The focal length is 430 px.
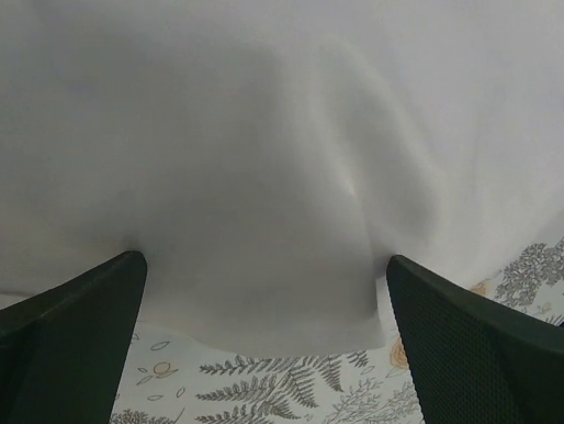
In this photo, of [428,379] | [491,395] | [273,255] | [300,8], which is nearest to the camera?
[491,395]

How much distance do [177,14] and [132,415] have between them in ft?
0.59

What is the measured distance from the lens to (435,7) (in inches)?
6.08

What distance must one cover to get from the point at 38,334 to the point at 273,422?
20.1 cm

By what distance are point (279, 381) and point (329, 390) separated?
0.04 m

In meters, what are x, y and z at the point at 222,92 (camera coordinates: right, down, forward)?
(-0.019, -0.037, 0.134)

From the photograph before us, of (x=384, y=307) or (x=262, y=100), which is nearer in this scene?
(x=262, y=100)

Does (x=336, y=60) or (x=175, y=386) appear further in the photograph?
(x=175, y=386)

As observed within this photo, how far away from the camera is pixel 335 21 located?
0.14 m

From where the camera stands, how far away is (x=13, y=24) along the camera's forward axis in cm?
11.2

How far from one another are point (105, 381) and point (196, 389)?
10.6cm

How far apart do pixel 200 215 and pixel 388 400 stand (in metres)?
0.21

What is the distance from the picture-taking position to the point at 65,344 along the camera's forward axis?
0.299 ft

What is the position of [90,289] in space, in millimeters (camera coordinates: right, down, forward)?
(-48, 19, 105)

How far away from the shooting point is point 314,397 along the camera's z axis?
0.26 meters

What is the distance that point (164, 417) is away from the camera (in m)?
0.21

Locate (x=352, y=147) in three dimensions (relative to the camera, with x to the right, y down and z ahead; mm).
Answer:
(25, -23, 154)

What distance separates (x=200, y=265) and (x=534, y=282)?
0.788 feet

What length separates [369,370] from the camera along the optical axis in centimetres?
26.4

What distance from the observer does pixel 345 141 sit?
0.499 feet

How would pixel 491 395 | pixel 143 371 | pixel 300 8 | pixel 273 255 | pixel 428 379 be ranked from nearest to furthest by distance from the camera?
pixel 491 395
pixel 428 379
pixel 300 8
pixel 273 255
pixel 143 371

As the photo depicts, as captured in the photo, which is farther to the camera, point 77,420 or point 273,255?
point 273,255

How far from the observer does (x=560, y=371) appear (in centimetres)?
6.2
